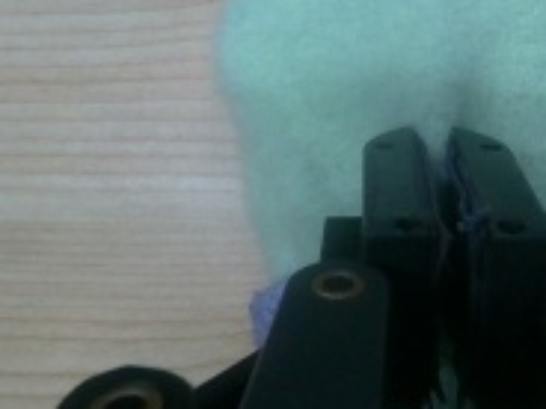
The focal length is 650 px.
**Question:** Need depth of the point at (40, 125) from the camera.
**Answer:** 16.2 cm.

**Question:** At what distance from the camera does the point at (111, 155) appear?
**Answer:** 15.1 cm.

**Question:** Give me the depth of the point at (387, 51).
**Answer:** 9.3 cm.

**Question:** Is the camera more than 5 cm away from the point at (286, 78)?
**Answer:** Yes.

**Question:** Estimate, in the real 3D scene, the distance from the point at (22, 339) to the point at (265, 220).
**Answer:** 5.7 cm.

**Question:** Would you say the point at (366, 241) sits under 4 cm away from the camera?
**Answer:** No.

